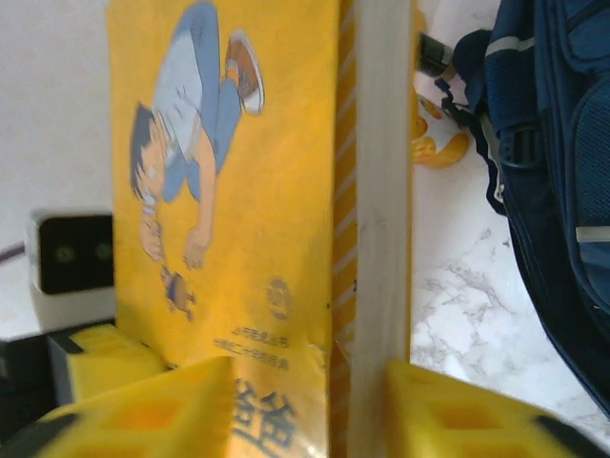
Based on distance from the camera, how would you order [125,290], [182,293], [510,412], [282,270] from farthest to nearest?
[125,290]
[182,293]
[282,270]
[510,412]

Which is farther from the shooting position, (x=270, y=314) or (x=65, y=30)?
(x=65, y=30)

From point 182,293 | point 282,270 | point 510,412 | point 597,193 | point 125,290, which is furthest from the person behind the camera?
point 597,193

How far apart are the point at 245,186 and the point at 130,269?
0.090 meters

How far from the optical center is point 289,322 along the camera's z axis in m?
0.088

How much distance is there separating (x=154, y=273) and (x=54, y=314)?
0.087m

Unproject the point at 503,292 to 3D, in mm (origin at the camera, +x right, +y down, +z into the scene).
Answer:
(177, 54, 332)

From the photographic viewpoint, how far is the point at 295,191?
3.33 inches

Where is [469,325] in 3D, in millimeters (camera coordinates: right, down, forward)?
(158, 90, 358)

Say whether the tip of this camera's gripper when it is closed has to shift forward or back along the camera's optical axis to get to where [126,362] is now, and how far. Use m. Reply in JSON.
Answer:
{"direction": "forward", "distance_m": 0.045}

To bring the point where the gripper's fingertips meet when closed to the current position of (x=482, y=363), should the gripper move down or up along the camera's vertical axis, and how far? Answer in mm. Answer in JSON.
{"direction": "down", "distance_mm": 83}

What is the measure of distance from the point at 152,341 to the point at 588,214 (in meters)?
0.249

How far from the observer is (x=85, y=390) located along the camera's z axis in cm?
13.5

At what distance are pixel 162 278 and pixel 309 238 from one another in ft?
0.254

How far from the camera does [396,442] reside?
73 millimetres

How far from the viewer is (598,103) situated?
0.225 metres

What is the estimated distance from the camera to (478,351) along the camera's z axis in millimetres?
344

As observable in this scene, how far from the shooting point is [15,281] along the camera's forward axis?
57.3 centimetres

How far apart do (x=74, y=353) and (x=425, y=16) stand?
21.04 inches

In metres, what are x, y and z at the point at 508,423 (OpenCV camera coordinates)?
(0.034, 0.032, 0.062)

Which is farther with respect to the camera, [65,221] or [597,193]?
[597,193]

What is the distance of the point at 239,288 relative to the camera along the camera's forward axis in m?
0.102

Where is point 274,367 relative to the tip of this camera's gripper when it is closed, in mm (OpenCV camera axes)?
(-8, -3, -1)

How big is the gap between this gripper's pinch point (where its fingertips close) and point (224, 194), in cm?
5.3

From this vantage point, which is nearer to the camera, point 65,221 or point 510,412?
point 510,412

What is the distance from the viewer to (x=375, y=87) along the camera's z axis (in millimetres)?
80
